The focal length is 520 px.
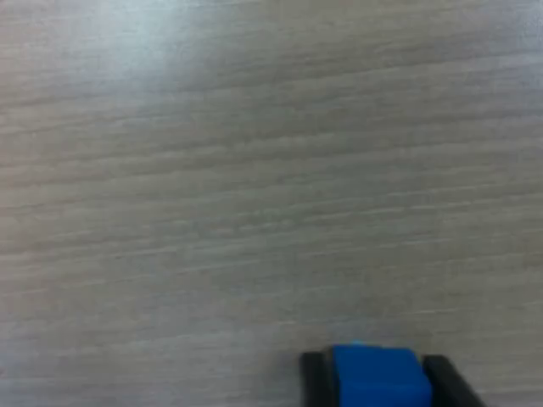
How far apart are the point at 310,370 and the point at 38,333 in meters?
0.09

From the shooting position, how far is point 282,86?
158 mm

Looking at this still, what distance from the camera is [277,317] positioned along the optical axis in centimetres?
16.8

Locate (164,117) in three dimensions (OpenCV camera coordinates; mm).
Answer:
(-33, -27, 160)

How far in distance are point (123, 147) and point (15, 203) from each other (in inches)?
1.54

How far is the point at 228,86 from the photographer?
158mm

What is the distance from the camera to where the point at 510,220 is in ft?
0.53

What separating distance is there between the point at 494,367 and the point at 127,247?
123 millimetres

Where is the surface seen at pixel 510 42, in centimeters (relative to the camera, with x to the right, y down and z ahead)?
(7.0, -4.8, 15.4)

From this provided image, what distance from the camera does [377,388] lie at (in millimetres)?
141

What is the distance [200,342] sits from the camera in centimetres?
17.0

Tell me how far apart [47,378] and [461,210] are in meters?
0.14

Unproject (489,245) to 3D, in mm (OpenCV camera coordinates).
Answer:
(68, 13, 162)

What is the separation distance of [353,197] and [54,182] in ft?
0.31

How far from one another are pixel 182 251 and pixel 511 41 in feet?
0.39

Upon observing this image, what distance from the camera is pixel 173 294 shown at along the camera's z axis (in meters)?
0.17

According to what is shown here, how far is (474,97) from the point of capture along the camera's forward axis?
15.6 cm

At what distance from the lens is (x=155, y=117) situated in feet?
0.53
